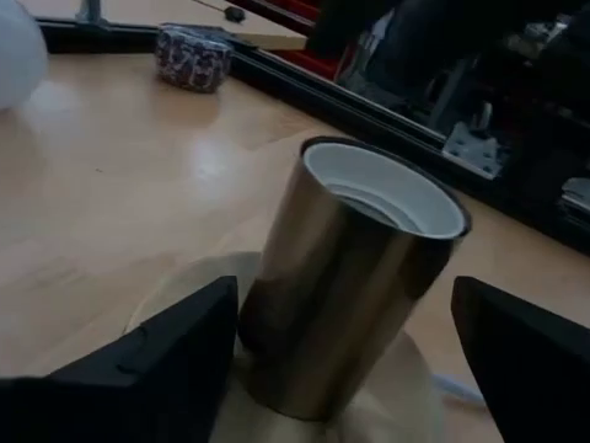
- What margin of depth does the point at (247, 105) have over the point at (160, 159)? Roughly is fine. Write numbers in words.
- thirteen centimetres
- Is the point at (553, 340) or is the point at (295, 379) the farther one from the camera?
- the point at (295, 379)
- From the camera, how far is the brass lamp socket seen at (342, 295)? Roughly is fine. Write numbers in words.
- nine centimetres
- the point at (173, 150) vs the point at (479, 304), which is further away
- the point at (173, 150)
